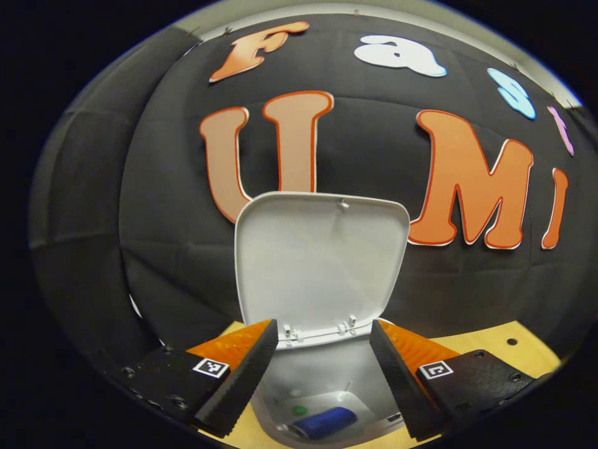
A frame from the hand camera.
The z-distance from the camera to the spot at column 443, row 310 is forty-two centimetres.
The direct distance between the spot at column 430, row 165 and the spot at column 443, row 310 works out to forty-six centimetres.
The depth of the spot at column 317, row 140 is thirty-eight centimetres.
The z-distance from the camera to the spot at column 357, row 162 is thirty-eight centimetres.
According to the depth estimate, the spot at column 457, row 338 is forty-six centimetres from the camera.
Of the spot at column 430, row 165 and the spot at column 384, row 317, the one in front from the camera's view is the spot at column 430, row 165.
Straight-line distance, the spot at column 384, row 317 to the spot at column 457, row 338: forty-two centimetres.
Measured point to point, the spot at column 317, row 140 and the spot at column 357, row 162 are ten centimetres apart.
